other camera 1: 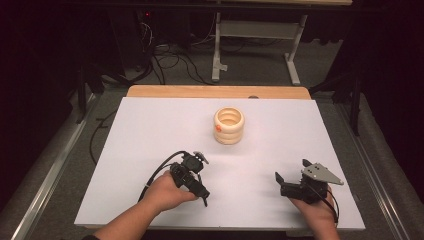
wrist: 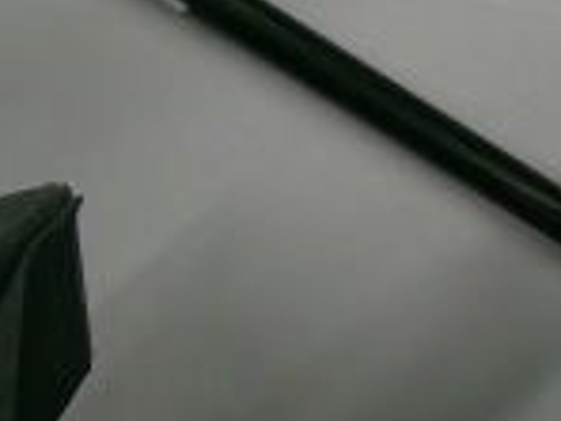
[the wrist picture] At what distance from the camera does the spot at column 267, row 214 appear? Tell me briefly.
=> I'd estimate 12.2 centimetres.
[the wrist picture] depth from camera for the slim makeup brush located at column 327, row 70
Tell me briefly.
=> About 11.8 centimetres.
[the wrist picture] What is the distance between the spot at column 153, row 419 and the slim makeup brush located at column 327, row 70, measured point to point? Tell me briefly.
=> Somewhere around 5.7 centimetres.
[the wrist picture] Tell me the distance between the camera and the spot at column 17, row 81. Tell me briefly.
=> 12.0 centimetres, roughly.
